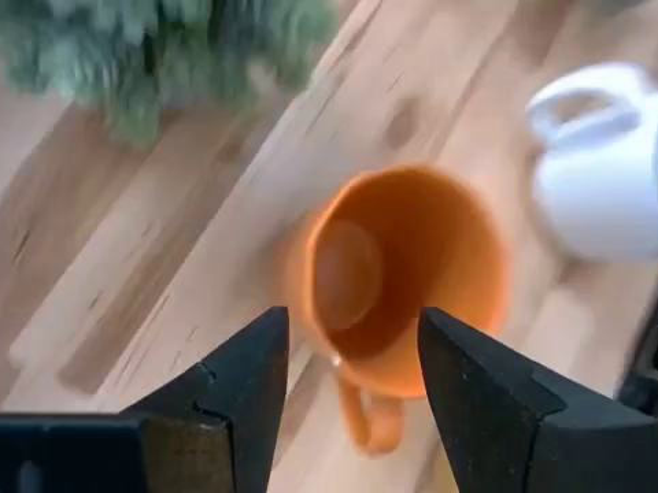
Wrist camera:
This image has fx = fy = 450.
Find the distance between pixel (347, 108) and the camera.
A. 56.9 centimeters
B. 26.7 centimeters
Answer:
B
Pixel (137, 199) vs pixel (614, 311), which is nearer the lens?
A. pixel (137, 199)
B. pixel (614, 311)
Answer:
A
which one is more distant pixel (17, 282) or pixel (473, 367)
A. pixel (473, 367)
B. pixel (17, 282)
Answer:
B
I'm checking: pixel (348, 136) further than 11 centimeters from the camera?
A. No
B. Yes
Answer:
B
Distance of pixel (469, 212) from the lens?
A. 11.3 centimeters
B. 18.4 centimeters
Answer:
B
